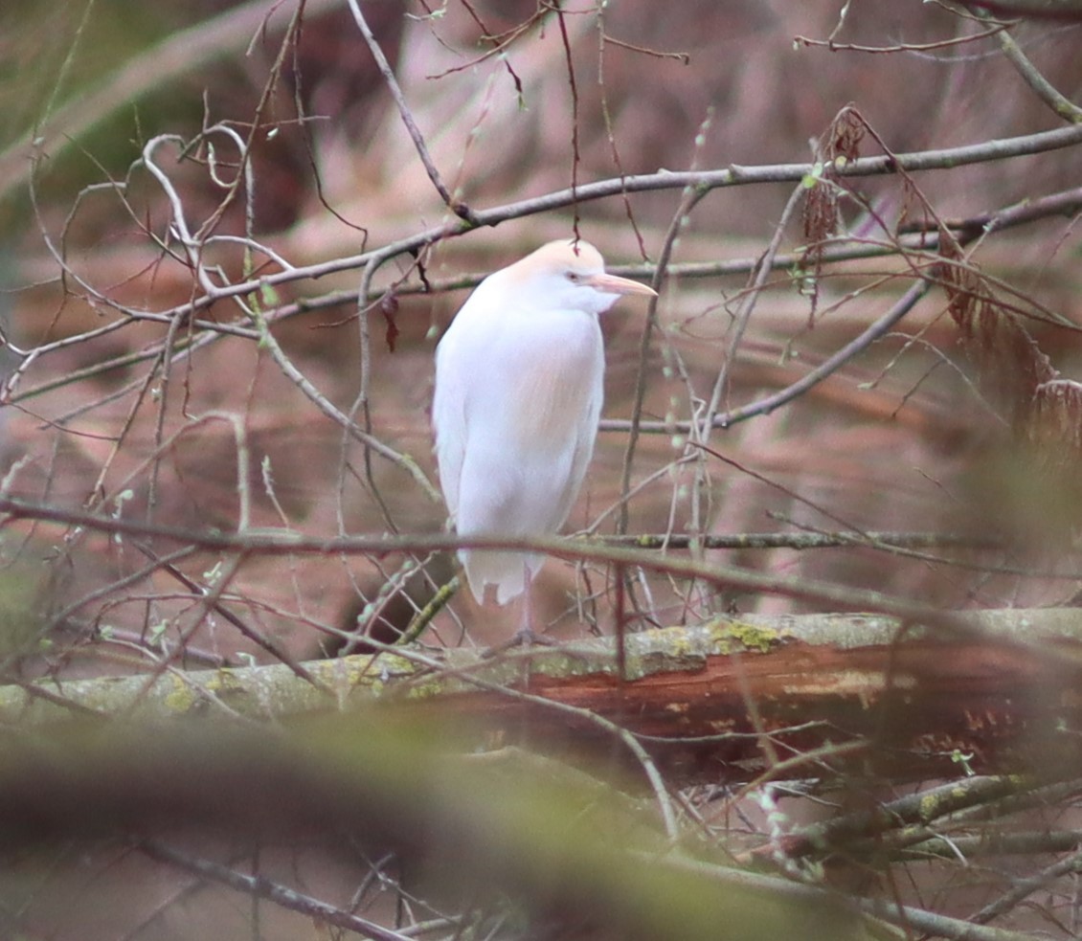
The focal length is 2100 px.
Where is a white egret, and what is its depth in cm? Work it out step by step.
Position in the image: (523, 406)
Edge pixels: (481, 600), (555, 243)
Size in the image = √((555 - 481)² + (600 - 243)²) = 365 px
Physical size ≈ 36.0 cm
Distance from the camera = focal length × physical size / size in the image = 2100 × 36.0 / 365 = 207.1 cm
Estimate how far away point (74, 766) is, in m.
0.95
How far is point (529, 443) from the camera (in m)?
2.09
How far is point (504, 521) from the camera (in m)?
2.14
